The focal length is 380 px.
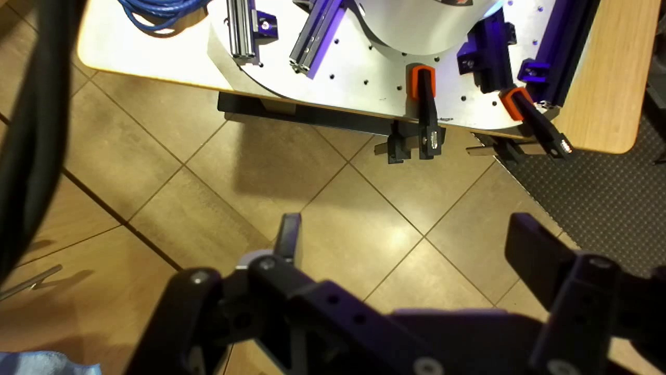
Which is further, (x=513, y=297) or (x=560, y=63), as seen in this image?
(x=513, y=297)

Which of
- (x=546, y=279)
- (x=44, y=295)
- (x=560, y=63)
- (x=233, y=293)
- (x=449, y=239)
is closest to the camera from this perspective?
(x=233, y=293)

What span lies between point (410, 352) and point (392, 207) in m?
1.201

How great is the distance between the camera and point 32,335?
21.73 inches

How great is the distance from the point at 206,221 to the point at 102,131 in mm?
400

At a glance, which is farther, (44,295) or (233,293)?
(44,295)

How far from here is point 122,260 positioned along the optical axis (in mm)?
902

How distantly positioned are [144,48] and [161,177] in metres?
0.776

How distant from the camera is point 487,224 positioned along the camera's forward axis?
1.305 meters

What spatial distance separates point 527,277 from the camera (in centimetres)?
14.3

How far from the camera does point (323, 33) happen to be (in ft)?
1.433

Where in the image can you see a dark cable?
[34,157]

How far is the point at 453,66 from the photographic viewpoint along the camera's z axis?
18.32 inches

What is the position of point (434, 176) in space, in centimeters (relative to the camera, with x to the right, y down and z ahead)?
(33.0, -3.8, 126.8)

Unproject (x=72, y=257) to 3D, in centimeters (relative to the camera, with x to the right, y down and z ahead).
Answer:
(-52.9, 13.8, 76.8)

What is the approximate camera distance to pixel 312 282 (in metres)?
0.103

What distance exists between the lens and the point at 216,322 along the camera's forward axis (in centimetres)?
10.8

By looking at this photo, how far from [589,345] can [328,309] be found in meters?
0.053
